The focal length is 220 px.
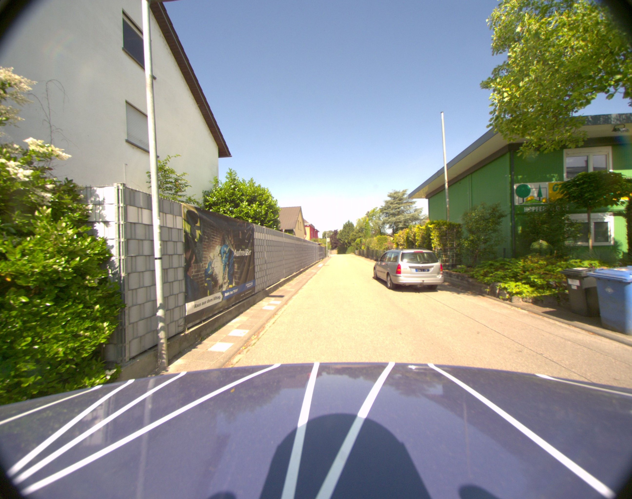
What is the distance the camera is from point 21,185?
87.0 inches

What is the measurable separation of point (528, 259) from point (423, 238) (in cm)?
430

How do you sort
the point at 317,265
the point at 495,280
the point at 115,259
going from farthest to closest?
the point at 317,265, the point at 495,280, the point at 115,259

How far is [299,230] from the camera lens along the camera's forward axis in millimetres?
30231

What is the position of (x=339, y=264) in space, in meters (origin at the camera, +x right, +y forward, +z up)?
(2.65, 26.70, -1.51)

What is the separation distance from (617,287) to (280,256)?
8.66m

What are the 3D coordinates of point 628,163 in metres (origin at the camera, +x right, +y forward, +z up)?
(13.00, 9.26, 3.71)

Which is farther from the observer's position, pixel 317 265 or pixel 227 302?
pixel 317 265

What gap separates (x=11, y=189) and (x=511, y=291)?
32.6 feet

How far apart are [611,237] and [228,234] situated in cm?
1500

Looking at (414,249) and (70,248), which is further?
(414,249)

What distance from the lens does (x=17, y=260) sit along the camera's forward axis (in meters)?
1.96

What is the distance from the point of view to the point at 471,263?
963 cm

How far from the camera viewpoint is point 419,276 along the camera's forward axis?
6.47m

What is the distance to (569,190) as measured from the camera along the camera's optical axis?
8.51 meters

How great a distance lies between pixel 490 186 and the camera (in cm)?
1109

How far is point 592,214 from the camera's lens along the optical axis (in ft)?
27.5

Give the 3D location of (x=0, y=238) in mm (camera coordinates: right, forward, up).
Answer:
(-2919, 2047, 123)

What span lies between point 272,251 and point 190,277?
15.3 ft

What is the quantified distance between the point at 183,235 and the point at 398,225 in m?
59.7

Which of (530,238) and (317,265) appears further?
(317,265)

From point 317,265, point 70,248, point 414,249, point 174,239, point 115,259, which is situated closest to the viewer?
point 70,248

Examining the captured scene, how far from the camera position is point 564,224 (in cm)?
854
